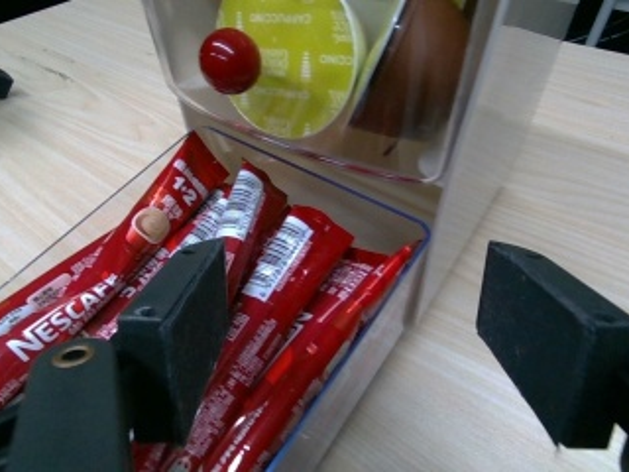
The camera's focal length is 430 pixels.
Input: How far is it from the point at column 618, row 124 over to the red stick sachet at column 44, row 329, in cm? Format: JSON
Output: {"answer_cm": 39.8}
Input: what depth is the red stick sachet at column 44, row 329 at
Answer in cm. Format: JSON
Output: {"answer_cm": 13.7}
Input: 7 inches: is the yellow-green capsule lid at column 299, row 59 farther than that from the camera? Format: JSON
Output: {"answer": false}
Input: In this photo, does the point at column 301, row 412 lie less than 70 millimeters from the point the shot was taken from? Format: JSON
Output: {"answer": false}
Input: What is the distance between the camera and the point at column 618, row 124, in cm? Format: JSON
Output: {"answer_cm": 33.3}
